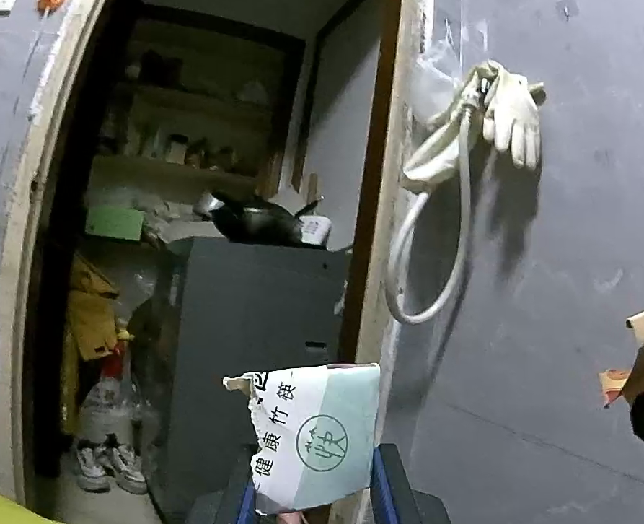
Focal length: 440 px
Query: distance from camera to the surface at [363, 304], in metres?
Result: 0.923 metres
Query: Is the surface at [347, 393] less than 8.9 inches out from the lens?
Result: Yes
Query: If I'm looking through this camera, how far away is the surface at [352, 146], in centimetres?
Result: 154.6 centimetres
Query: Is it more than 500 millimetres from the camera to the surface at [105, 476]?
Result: Yes
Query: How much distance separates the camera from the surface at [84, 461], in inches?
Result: 49.6 inches
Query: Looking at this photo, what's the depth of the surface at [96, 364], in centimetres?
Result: 149.3 centimetres
